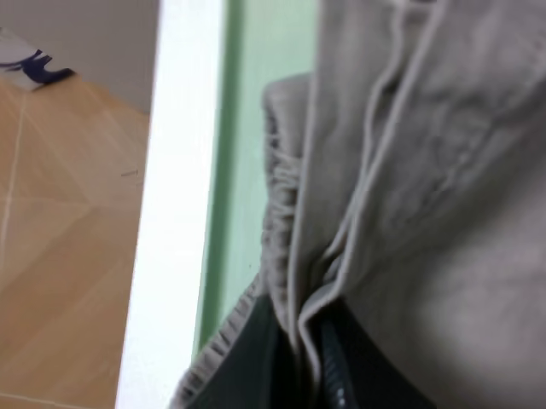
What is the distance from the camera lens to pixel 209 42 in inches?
9.27

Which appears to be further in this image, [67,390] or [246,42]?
[67,390]

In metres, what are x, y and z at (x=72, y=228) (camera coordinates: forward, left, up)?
(0.967, 0.369, -0.048)

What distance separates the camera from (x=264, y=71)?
0.23 m

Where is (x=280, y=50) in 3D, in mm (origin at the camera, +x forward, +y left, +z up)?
(227, -3, 66)

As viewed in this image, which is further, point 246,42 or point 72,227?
point 72,227

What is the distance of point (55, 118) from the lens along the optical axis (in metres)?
1.01

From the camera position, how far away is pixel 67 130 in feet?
3.28

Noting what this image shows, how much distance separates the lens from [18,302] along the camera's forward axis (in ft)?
3.19

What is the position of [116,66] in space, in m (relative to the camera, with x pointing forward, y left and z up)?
(0.689, 0.206, 0.181)

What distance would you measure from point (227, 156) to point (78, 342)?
0.82 meters

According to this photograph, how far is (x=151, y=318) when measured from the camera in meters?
0.23

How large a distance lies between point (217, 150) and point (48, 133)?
0.89 metres

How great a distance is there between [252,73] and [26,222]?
35.09 inches

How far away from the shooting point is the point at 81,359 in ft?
3.06

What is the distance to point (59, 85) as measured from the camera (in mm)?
1021

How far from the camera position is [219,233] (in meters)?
0.23

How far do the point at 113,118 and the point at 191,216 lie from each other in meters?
0.81

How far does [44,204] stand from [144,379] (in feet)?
2.81

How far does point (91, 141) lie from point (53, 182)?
0.351 feet

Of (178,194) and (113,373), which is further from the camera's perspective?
(113,373)
